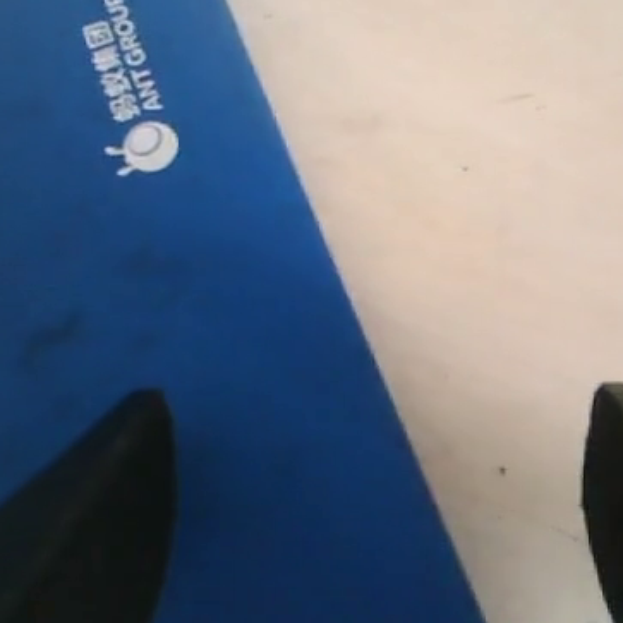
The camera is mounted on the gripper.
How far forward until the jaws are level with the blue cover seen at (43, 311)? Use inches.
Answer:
0.6
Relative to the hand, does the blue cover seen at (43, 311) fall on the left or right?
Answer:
left
